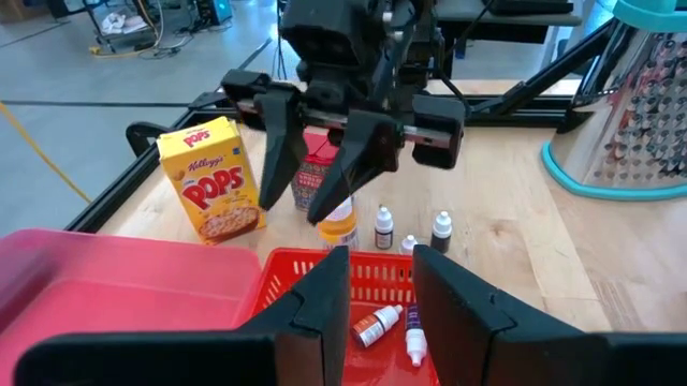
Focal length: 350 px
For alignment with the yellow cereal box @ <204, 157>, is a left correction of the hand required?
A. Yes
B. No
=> A.
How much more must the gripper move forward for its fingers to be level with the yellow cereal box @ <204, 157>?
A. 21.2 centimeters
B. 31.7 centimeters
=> A.
